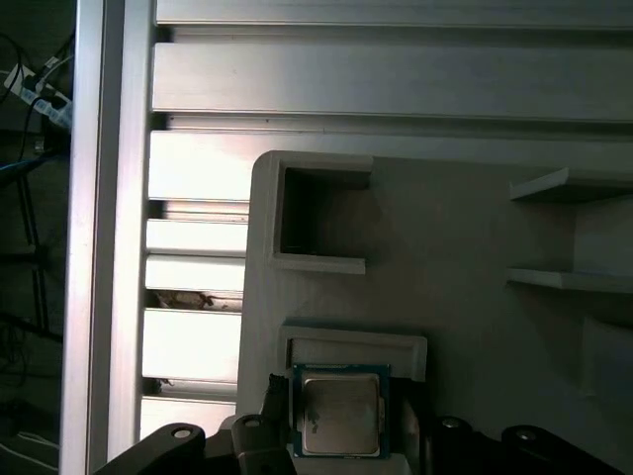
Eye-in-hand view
The camera's distance to point <56, 108> is greater than its distance to point <305, 36> by 84 centimeters.
Comparing point <488, 91> and the cpu at <338, 414>, the more distant object is point <488, 91>.
The picture puts point <537, 96> at a depth of 17 centimeters.
Seen from the camera, point <34, 190> lies at a depth of 104 centimeters.
Relative to the camera, point <41, 145> sits at a depth of 99 centimeters.
